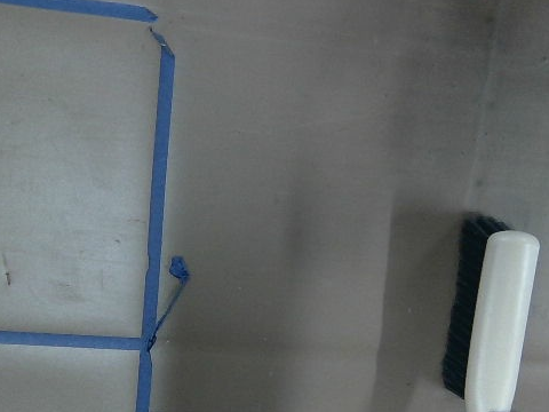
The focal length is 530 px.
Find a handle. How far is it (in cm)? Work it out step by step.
Location: (510, 255)
Endpoints: (468, 364), (517, 372)
Apparent span = √((517 - 468)² + (372 - 364)²) = 50 px
Actual span ≈ 3.8 cm
Distance from the camera = focal length × actual span / apparent span = 530 × 3.8 / 50 = 40.3 cm
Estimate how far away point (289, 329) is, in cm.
41.6
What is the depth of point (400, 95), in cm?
39.7
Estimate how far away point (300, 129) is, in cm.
39.2
